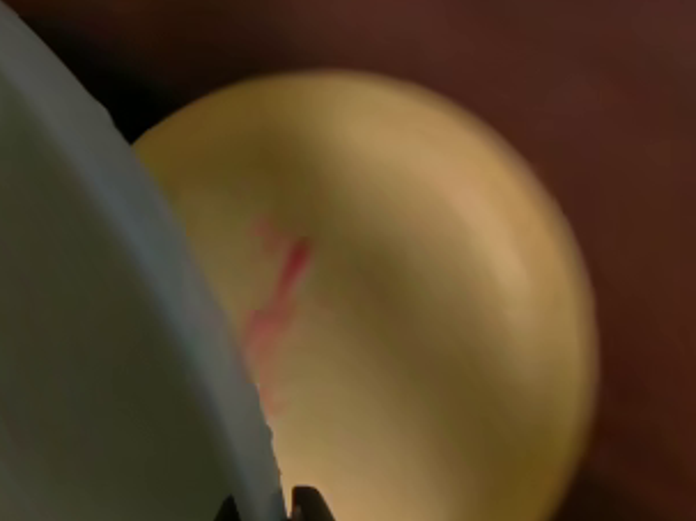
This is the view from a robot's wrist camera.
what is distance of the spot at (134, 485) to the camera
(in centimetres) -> 9.6
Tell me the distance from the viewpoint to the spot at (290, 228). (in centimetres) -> 27.0
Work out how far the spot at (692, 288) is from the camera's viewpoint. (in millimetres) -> 418
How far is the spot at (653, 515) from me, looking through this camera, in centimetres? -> 36.9
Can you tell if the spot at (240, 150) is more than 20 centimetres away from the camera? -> Yes
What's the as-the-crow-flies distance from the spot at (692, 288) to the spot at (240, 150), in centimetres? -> 27.1
